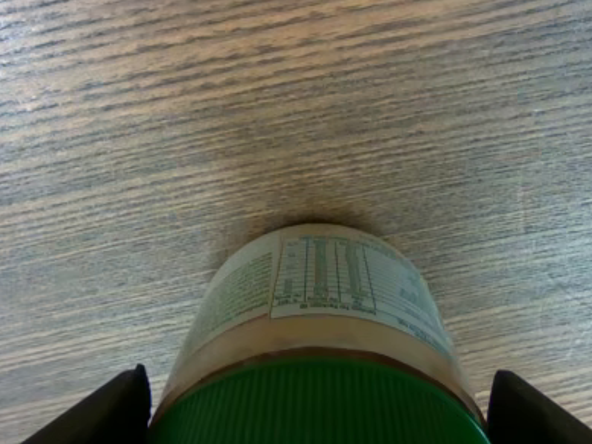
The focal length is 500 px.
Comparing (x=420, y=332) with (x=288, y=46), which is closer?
(x=420, y=332)

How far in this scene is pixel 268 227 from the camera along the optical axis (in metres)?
0.14

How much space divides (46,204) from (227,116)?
0.05m

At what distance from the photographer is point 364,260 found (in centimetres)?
11.6

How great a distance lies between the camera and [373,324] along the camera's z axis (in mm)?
88

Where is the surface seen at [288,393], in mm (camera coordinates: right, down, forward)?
(-1, 25, 71)

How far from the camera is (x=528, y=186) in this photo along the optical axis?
136mm

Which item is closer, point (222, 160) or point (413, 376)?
point (413, 376)

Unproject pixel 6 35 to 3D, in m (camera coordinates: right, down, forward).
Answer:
(-0.065, -0.042, 0.113)

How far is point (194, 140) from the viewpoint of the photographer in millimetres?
126

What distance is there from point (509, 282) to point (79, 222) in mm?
126

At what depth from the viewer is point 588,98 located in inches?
4.97

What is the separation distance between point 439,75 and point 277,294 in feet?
0.23

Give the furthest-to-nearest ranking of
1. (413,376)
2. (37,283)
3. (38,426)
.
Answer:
(38,426), (37,283), (413,376)

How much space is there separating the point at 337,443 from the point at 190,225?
8.4 centimetres

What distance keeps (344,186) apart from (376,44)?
1.47 inches

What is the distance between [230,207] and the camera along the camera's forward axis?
0.13m

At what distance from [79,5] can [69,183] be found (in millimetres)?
44

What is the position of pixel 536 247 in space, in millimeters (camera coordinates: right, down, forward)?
(73, 8, 145)

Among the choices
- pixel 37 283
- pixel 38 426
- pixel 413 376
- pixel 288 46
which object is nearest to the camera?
pixel 413 376

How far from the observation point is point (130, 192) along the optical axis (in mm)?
131

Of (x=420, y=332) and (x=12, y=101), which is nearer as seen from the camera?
(x=420, y=332)

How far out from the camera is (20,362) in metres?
0.15
